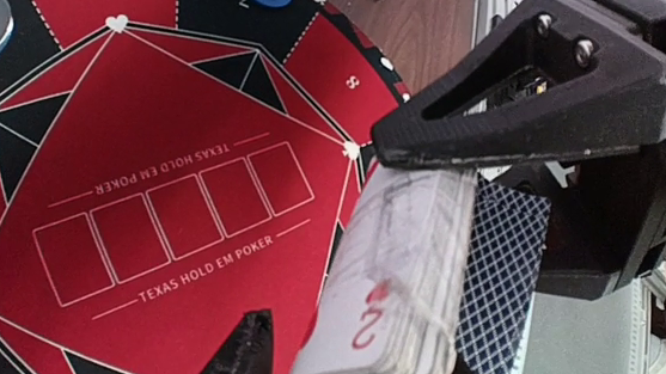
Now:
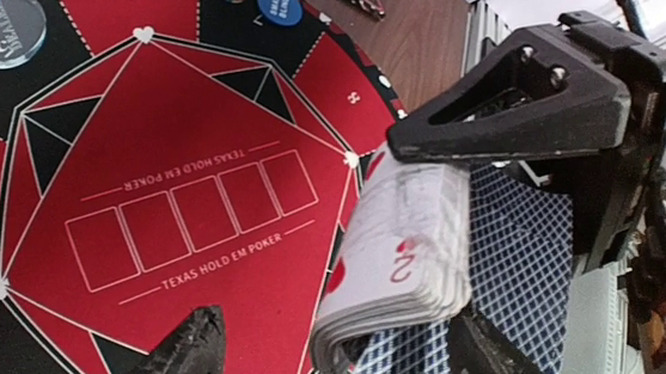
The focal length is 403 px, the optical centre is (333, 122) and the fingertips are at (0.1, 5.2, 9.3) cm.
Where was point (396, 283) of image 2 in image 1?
[357, 350]
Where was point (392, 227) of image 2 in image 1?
[368, 266]
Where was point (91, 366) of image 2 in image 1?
out of view
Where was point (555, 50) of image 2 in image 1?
[580, 18]
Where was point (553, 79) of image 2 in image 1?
[578, 55]
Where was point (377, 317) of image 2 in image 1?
out of view
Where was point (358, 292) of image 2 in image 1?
[320, 355]
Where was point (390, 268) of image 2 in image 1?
[355, 326]
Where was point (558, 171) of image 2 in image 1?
[588, 171]
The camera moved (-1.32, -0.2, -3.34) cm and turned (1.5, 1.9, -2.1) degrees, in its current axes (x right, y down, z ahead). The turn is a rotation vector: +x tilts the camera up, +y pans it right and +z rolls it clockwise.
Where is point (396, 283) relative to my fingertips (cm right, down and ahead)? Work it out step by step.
Same point in image 1: (357, 350)
Lens distortion: large, but it mostly cancels out here
With the camera's turn undone = (357, 350) rotated by (-1.5, -1.9, 2.1) degrees = (335, 364)
Shift in y = 364 - 283 = 81 px
Pixels from centre = 364 - 122 = 242 px
Depth = (focal length × move down - pixels from centre × move ahead) / shift = (403 × (-0.2) - 242 × (-3.34)) / 81 = (-80.6 - (-808.28)) / 81 = 727.68 / 81 = 9.0 cm
Right of the camera ≈ 1.5 cm
Down from the camera ≈ 3.8 cm
From the fingertips = (right, down, depth) - fingertips = (1.5, 3.8, 9.0) - (0.1, 5.2, 9.3) = (1.4, -1.4, -0.3) cm
Would closing now pinch that exact spot? maybe
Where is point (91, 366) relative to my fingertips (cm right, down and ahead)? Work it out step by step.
Same point in image 1: out of view, so can't triangulate
Depth by eye ≈ 17.6 cm
Right of the camera ≈ -14.1 cm
Down from the camera ≈ 14.2 cm
From the fingertips = (right, down, depth) - fingertips = (-14.1, 14.2, 17.6) - (0.1, 5.2, 9.3) = (-14.2, 9.0, 8.3) cm
Would closing now pinch that exact spot? no
